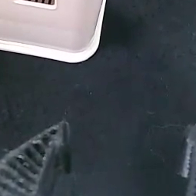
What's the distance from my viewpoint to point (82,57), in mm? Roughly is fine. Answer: I'd say 220 mm.
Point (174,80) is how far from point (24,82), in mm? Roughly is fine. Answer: Just about 94 mm.
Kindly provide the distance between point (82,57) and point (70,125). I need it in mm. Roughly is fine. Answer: roughly 45 mm
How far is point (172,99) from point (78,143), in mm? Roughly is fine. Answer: 64 mm or so.
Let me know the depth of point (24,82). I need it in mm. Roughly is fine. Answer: 214 mm or so.
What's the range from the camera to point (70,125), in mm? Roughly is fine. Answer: About 208 mm from the camera.
